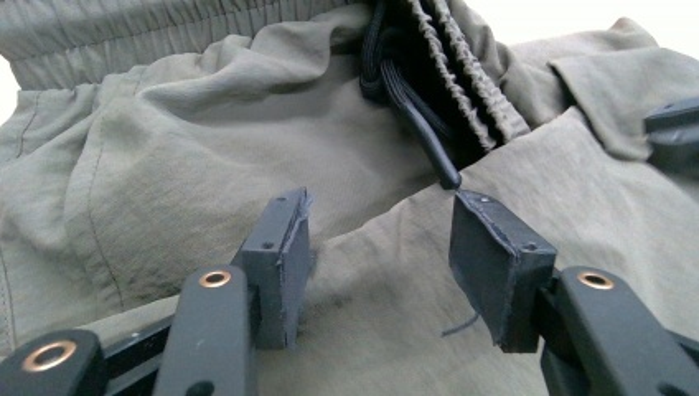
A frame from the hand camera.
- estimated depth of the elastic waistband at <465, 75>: 17 centimeters
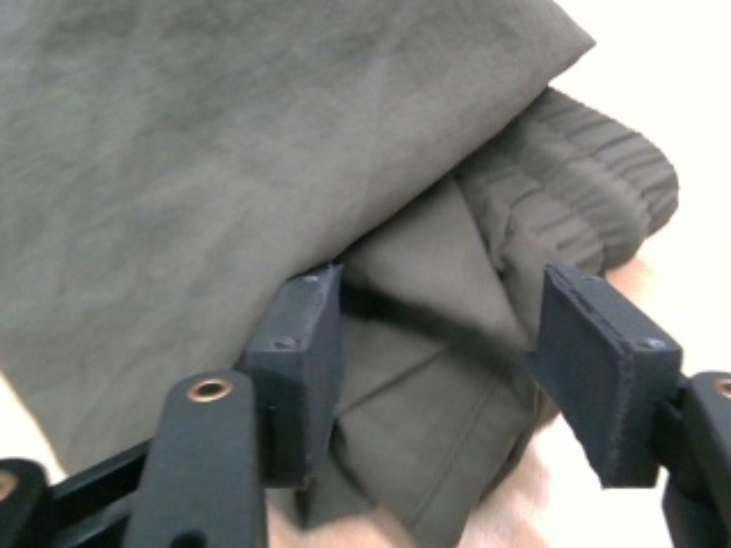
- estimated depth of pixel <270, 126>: 13 centimeters
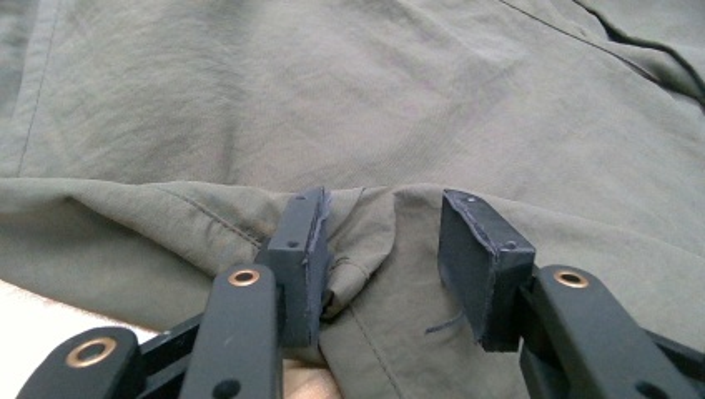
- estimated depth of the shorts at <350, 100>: 16 centimeters
